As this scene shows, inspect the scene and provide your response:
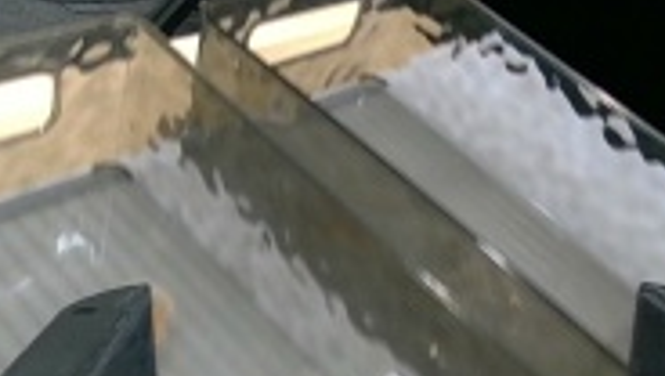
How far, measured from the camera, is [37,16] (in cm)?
165.5

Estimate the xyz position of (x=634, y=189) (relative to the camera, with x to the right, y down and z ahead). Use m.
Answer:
(0.151, 0.001, 0.395)

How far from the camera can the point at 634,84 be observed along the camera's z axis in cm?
100.9

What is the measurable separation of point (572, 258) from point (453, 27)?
14.1 cm

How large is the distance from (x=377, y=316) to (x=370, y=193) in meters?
0.050

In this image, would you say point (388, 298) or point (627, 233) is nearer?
point (388, 298)

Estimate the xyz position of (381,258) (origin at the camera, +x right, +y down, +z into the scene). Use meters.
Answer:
(0.017, 0.025, 0.271)

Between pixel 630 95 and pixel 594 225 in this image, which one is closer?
pixel 594 225

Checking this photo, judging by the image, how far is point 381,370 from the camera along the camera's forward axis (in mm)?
291

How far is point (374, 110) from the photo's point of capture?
1.521 feet

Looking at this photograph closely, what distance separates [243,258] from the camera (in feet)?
1.081

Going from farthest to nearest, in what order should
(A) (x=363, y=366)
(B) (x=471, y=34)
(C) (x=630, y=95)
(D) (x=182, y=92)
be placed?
(C) (x=630, y=95) → (B) (x=471, y=34) → (D) (x=182, y=92) → (A) (x=363, y=366)

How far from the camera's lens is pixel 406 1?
1.495ft

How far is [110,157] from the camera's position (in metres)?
0.364

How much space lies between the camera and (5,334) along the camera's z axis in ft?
0.923

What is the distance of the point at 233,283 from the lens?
0.332m

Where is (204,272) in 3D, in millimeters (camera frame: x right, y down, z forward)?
(-55, 36, 332)

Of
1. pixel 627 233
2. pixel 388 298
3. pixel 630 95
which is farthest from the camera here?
pixel 630 95

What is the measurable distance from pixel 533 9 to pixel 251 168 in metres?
0.898

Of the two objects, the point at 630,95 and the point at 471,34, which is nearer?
the point at 471,34

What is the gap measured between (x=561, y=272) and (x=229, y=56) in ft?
0.655

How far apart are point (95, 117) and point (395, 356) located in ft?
0.549
